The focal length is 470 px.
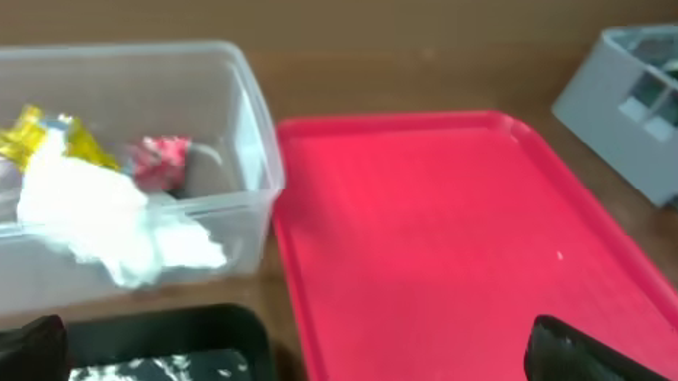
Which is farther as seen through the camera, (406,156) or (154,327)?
(406,156)

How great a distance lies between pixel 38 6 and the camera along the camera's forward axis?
18.24 inches

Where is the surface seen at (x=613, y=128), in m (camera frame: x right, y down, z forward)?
(0.288, -0.066, 0.517)

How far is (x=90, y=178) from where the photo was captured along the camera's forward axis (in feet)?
1.02

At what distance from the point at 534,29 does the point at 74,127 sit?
609 mm

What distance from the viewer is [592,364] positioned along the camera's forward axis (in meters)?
0.08

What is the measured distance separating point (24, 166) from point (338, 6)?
0.39 meters

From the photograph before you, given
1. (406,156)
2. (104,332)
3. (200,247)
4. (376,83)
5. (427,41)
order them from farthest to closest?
1. (427,41)
2. (376,83)
3. (406,156)
4. (200,247)
5. (104,332)

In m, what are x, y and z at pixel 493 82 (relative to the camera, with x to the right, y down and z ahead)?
(0.195, -0.138, 0.611)

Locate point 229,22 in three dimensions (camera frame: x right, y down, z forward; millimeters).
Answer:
(-129, -198, 539)

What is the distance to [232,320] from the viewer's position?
289 millimetres

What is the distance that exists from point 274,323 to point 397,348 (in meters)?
0.09

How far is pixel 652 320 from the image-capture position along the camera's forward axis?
38.3 centimetres

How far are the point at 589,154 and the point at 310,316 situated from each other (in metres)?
0.37

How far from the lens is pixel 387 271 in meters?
0.37

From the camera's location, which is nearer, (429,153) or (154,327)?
(154,327)

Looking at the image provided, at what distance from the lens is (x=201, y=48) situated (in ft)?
1.26

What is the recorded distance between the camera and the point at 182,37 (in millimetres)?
535

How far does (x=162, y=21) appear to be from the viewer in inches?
20.24

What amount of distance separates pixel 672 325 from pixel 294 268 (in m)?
0.29

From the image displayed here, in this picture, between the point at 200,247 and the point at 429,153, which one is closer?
the point at 200,247

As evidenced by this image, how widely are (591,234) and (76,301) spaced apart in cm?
42.4

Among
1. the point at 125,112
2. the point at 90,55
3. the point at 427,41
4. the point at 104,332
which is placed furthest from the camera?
the point at 427,41
